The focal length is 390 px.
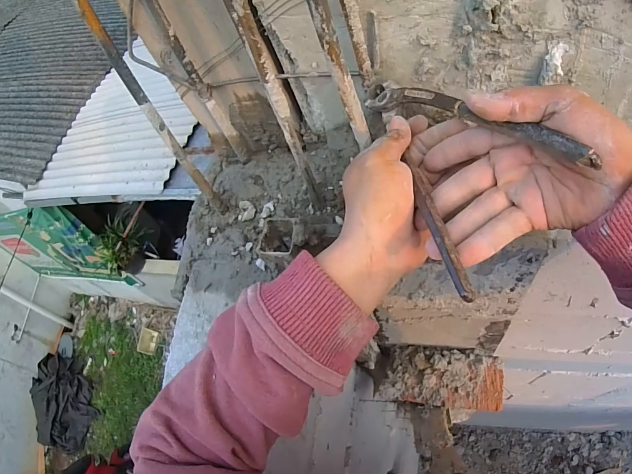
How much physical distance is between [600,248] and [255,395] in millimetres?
220

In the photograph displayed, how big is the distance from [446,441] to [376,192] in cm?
41.4

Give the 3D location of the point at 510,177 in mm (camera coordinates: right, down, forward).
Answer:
(112, -38, 205)

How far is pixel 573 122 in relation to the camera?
0.500ft

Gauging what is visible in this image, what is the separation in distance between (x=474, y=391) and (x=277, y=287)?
1.554 ft

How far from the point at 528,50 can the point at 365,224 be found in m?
0.210

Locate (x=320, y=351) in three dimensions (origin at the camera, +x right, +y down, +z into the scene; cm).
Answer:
(0.2, 7.0, 22.8)

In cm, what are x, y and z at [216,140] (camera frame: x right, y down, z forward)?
(-12.6, -12.0, 45.8)

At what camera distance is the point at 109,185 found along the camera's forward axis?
6.215ft

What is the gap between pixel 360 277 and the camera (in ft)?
0.756

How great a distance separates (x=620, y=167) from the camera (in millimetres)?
148

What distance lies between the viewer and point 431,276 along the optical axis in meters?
0.380

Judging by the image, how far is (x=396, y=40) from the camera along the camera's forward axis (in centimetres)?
28.8

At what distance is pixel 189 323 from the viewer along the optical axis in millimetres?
361

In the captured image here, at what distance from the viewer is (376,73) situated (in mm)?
323

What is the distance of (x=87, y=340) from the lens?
4.166 metres

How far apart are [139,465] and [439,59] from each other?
387 millimetres
